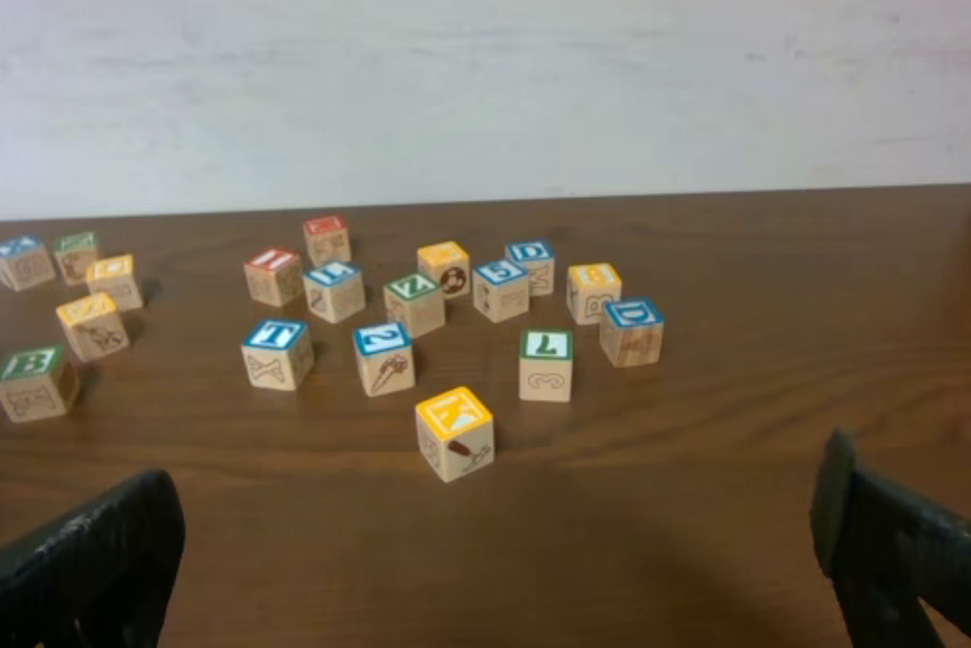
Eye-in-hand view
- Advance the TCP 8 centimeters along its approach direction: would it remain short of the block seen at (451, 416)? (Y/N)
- Y
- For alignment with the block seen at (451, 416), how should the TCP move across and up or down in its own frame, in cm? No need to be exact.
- left by 2 centimeters and down by 11 centimeters
